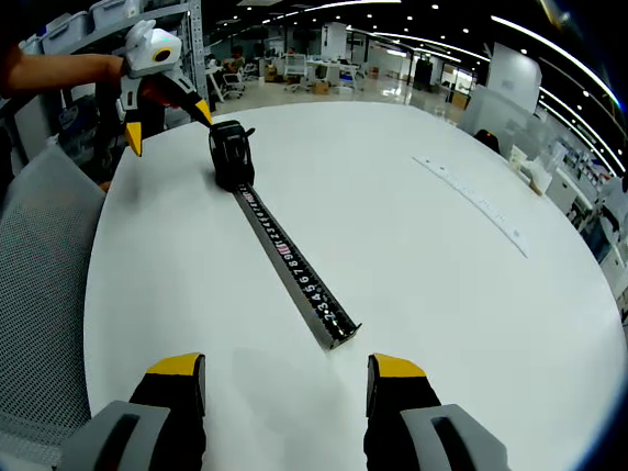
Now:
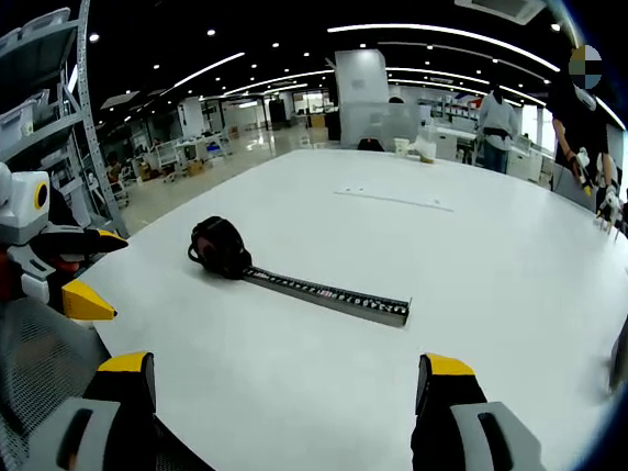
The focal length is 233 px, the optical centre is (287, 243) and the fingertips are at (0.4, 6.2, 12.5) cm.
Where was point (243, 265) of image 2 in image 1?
[241, 179]
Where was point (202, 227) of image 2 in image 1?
[215, 127]
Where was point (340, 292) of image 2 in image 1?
[298, 257]
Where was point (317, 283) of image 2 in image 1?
[286, 233]
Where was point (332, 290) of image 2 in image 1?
[292, 249]
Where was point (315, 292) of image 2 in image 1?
[275, 241]
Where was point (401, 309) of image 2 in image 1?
[341, 329]
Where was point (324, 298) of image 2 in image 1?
[277, 252]
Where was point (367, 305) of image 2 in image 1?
[309, 292]
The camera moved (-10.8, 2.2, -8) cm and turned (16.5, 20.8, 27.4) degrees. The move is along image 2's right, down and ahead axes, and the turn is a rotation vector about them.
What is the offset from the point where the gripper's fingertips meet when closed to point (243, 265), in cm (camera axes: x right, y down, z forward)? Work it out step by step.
Same point in image 1: (241, 179)
Lens distortion: small
Without the rotation = (241, 179) rotated by (-16.5, -20.8, -27.4) degrees = (134, 295)
Disparity in x = 134 − 243 = -109 px
Pixels from centre = 134 − 287 = -153 px
Depth = (focal length × move right − pixels from centre × move ahead) ÷ disparity = (233 × (-10.8) − (-153) × (-8)) ÷ (-109) = (-2516.4 − 1224) ÷ (-109) = -3740.4 ÷ (-109) = 34.3 cm
Right of the camera ≈ -6.7 cm
Down from the camera ≈ 3.2 cm
From the fingertips = (right, down, depth) − fingertips = (-6.7, 3.2, 34.3) − (0.4, 6.2, 12.5) = (-7.1, -3.0, 21.8) cm
If I closed now, would that point be between the fingertips? no
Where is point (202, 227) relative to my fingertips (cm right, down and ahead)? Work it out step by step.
Same point in image 1: (215, 127)
Lens distortion: too large to triangulate
Estimated depth ≈ 31.7 cm
Right of the camera ≈ -12.2 cm
Down from the camera ≈ -2.3 cm
From the fingertips = (right, down, depth) − fingertips = (-12.2, -2.3, 31.7) − (0.4, 6.2, 12.5) = (-12.6, -8.5, 19.2) cm
If I closed now, would that point be between the fingertips? no
